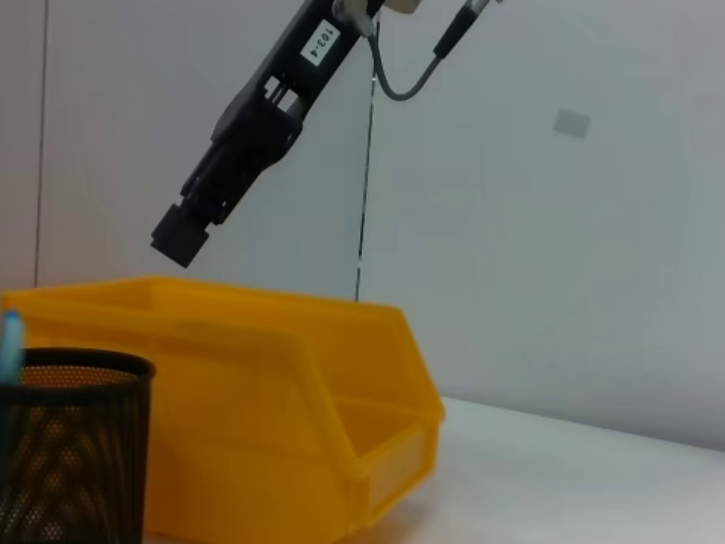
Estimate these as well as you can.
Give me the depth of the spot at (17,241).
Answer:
It's roughly 549 mm from the lens.
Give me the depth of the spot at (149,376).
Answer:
It's roughly 409 mm from the lens.
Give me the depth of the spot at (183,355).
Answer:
It's roughly 468 mm from the lens.
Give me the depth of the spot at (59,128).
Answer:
It's roughly 568 mm from the lens.
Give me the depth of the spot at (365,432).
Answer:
It's roughly 566 mm from the lens.
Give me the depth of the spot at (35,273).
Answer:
It's roughly 564 mm from the lens.
